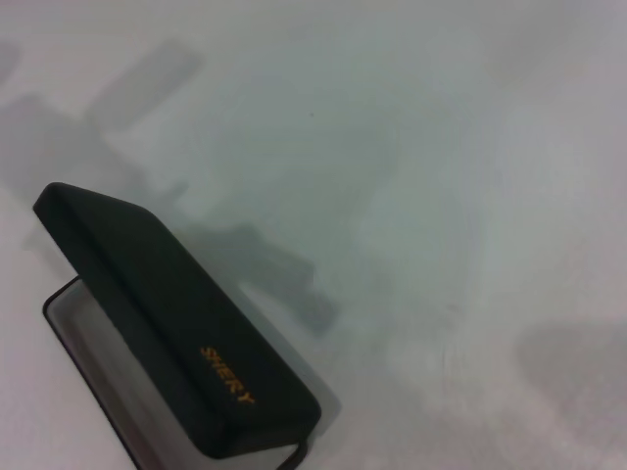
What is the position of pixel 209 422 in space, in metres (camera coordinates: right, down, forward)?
(-0.038, 0.063, 0.204)

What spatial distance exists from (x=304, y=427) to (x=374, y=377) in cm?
4.9

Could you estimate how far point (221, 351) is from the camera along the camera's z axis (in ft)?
0.783

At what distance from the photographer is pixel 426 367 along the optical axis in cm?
27.1

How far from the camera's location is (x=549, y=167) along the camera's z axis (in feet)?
1.022

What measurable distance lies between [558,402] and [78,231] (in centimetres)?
21.8

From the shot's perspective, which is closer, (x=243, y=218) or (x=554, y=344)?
(x=554, y=344)

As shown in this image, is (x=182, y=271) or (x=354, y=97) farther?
(x=354, y=97)

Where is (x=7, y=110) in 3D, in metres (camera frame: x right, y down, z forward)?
(-0.222, -0.090, 0.426)

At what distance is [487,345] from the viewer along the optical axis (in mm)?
271

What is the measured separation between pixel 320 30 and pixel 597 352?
10.36 inches

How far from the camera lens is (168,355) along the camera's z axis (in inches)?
8.64

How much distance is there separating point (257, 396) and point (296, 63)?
239 mm

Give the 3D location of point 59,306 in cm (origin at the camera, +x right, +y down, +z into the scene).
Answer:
(-14.3, 3.9, 32.8)

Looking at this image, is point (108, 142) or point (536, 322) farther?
point (108, 142)

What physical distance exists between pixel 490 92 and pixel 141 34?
0.837ft

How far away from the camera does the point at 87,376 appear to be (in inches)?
11.89

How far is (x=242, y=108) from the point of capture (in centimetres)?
37.9

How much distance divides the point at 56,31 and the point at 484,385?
1.334 ft

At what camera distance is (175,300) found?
0.829 ft

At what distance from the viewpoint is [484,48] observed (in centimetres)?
36.2
